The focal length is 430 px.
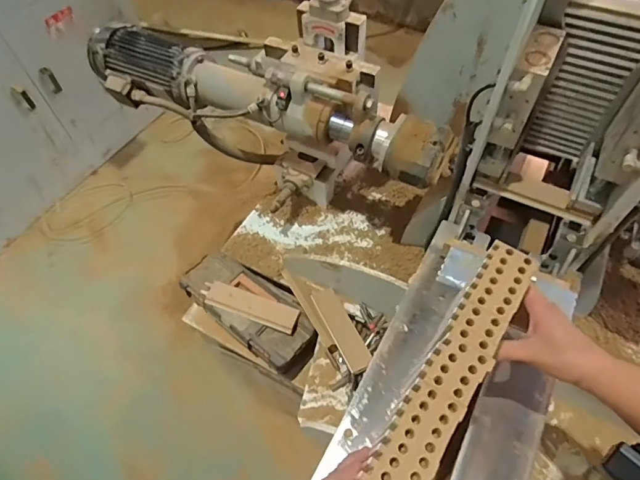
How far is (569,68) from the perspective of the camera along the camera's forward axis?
0.601 m

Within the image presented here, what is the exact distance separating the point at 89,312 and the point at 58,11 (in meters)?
1.012

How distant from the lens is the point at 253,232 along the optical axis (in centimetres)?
92.0

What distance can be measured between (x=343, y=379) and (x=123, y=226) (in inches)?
50.17

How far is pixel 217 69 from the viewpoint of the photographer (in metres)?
0.796

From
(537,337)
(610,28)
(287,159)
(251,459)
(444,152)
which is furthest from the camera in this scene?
(251,459)

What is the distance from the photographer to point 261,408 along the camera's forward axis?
48.36 inches

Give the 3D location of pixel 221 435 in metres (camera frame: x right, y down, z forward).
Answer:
(-0.283, 0.558, 1.230)

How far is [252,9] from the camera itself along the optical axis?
2.269 meters

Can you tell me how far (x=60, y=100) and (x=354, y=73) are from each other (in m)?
1.310

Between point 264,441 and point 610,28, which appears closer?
point 610,28

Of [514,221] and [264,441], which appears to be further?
[264,441]

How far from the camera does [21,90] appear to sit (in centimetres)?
143.0

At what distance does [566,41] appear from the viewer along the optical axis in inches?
22.85

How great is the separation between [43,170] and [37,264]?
1.150 ft

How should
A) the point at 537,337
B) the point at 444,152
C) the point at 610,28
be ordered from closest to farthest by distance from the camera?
the point at 537,337 < the point at 610,28 < the point at 444,152

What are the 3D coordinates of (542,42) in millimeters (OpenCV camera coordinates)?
(278, -247, 537)

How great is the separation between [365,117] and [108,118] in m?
1.420

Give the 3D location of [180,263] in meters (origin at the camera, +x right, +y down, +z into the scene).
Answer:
(-0.505, 0.086, 1.561)

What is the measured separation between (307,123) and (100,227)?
1.260m

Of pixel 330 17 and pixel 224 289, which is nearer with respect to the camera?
pixel 330 17

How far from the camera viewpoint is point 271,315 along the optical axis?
30.49 inches

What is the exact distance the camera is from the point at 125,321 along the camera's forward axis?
1.424m
